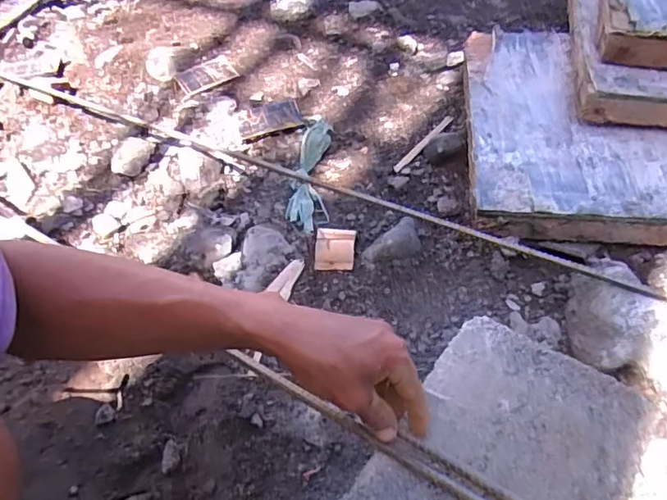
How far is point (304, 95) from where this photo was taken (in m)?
0.964

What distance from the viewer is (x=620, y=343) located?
0.567 meters

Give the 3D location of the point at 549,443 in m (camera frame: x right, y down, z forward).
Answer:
(0.177, 0.158, 0.426)

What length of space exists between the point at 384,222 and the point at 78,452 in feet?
1.603

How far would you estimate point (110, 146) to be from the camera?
91.0 centimetres

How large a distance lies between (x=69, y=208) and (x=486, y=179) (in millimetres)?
641

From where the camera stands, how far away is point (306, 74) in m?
1.011

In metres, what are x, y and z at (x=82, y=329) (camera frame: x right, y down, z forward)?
(-0.177, 0.057, 0.368)

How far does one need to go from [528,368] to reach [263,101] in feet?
2.237

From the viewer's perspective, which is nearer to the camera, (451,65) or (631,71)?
(631,71)

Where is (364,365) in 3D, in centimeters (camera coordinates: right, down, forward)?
(2.3, 8.5, 38.5)

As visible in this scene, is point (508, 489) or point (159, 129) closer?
point (508, 489)

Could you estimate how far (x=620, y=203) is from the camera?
0.686m

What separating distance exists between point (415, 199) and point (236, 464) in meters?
0.462

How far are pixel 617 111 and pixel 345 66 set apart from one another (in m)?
0.501

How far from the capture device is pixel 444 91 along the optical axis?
976mm

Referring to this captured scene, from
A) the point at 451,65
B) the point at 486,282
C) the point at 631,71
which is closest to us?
the point at 486,282

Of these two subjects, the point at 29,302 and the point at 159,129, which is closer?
the point at 29,302

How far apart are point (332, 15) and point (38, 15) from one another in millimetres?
639

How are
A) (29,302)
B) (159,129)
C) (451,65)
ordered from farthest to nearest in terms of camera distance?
(451,65) > (159,129) > (29,302)

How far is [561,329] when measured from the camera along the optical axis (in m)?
0.630

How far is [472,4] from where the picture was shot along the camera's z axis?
1155 millimetres

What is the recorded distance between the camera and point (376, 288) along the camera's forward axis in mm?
704
